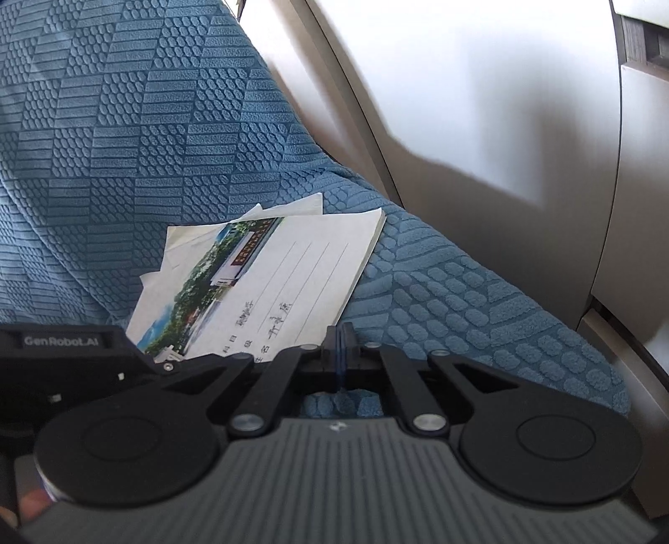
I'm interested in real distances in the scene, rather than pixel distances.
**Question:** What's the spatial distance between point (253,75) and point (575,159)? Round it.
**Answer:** ~32 cm.

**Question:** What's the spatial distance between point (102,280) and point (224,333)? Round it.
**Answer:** ~25 cm.

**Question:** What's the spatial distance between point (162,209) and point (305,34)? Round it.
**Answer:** ~29 cm.

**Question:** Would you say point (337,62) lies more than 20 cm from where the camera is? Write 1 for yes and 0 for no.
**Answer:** 1

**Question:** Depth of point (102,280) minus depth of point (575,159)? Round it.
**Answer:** ~16 cm.

